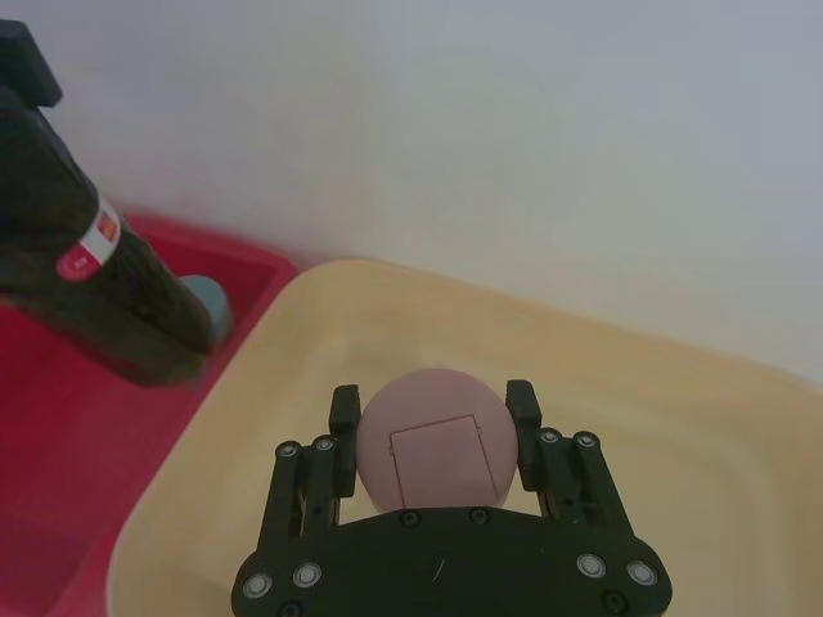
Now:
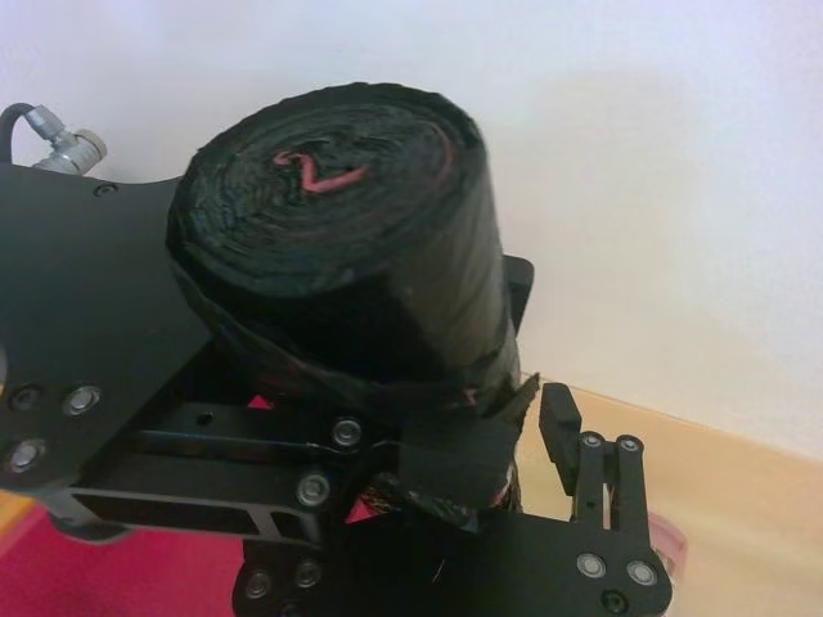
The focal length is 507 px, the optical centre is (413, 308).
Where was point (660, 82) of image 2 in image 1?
out of view
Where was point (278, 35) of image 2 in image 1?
out of view
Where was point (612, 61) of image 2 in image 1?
out of view
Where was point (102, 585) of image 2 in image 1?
out of view
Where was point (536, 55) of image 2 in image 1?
out of view
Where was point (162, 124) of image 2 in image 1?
out of view
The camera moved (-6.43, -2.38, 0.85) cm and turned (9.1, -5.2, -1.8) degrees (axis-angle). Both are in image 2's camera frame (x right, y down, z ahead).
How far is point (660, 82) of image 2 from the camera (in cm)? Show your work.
In image 1: out of view, so can't triangulate
Depth ≈ 20.1 cm
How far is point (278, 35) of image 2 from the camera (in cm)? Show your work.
In image 1: out of view, so can't triangulate
Depth ≈ 26.2 cm
